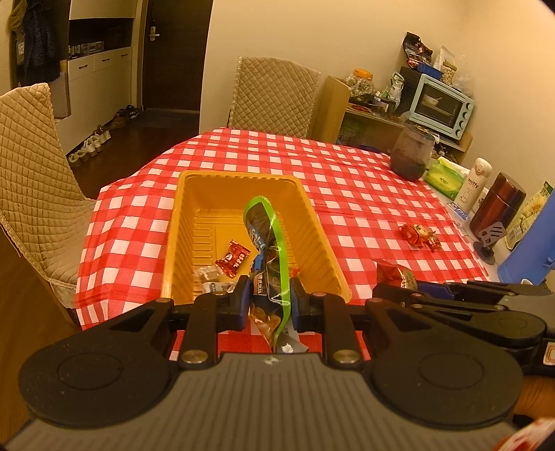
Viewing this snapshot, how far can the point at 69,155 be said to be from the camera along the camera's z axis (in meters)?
1.735

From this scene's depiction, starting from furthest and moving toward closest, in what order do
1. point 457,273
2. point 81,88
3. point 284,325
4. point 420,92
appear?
1. point 81,88
2. point 420,92
3. point 457,273
4. point 284,325

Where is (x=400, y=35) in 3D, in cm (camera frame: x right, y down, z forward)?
(83.0, -116.7, 118.0)

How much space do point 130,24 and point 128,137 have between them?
148.3 centimetres

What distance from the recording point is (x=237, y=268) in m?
0.373

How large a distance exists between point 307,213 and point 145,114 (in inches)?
125.55

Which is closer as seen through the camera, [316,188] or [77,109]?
[316,188]

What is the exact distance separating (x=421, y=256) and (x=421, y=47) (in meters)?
1.514

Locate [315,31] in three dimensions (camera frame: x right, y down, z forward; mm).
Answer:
(265, -1105, 1208)

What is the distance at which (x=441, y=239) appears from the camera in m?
0.535

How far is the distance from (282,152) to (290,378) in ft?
2.311

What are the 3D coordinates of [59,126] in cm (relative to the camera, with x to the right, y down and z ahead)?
(-173.1, -75.8, 148.4)

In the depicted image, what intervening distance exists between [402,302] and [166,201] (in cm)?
42.4

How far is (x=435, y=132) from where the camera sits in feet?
4.237

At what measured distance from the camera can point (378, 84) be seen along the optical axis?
1.395 meters

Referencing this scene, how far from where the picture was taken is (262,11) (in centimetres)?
112.9

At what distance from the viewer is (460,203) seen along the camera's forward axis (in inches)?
25.79

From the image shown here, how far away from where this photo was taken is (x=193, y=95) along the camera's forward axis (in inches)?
112.49

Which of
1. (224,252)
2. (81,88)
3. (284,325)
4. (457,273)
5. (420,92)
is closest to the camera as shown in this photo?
(284,325)

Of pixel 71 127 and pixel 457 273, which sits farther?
pixel 71 127

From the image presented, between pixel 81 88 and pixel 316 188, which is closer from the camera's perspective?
pixel 316 188

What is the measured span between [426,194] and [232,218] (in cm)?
60.6

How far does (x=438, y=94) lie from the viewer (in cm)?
115.0
